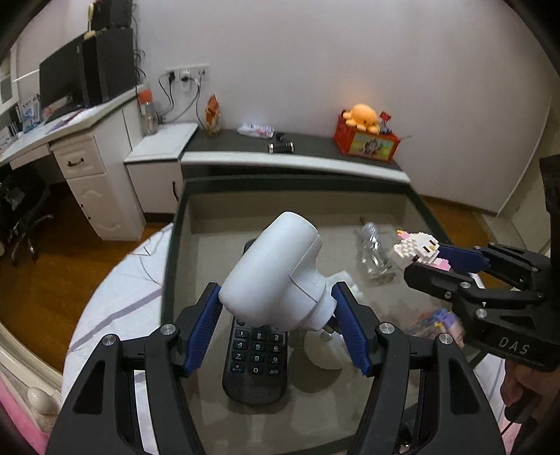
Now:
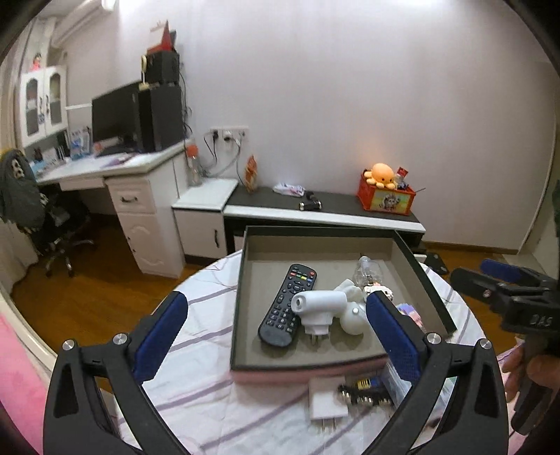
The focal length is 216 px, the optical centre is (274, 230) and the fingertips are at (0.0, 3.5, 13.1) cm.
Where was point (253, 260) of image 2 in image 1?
[200, 233]
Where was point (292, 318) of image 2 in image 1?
[272, 348]
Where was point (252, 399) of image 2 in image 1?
out of view
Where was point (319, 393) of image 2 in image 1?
out of view
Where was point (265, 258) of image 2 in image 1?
[216, 229]
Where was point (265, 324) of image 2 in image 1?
[231, 372]
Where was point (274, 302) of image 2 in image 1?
[234, 324]
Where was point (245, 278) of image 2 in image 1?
[181, 268]
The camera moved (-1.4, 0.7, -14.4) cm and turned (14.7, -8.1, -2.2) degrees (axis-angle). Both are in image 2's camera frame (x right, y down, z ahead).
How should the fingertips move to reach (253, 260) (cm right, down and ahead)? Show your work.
In image 1: (200, 233)
Lens distortion: small
Corrected for the turn = (200, 233) rotated by (-14.7, 8.1, 2.2) degrees = (230, 286)
Shift in y = 286 - 260 = 26 px
Pixels from centre = 286 - 230 = 56 px
Depth = (focal length * move down - pixels from centre * move ahead) / shift = (216 * 0.7 - 56 * (-14.4)) / 26 = (151.2 - (-806.4)) / 26 = 957.6 / 26 = 36.8 cm
Right of the camera: about -3.7 cm
Down from the camera: about 5.2 cm
From the fingertips = (right, down, depth) - fingertips = (-3.7, 5.2, 36.8) - (0.0, 3.5, 13.1) = (-3.7, 1.7, 23.7) cm
Would the fingertips close on that exact spot? no
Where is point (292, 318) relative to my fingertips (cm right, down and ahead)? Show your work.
In image 1: (272, 348)
Lens distortion: large, but it has little effect on this depth
Corrected for the turn = (272, 348) rotated by (-14.7, 8.1, 2.2) degrees = (299, 436)
Shift in y = 436 - 318 = 118 px
Pixels from centre = 436 - 230 = 206 px
Depth = (focal length * move down - pixels from centre * move ahead) / shift = (216 * 0.7 - 206 * (-14.4)) / 118 = (151.2 - (-2966.4)) / 118 = 3117.6 / 118 = 26.4 cm
Right of the camera: about 2.3 cm
Down from the camera: about 11.4 cm
From the fingertips = (right, down, depth) - fingertips = (2.3, 11.4, 26.4) - (0.0, 3.5, 13.1) = (2.3, 7.9, 13.3) cm
Would the fingertips close on that exact spot? no
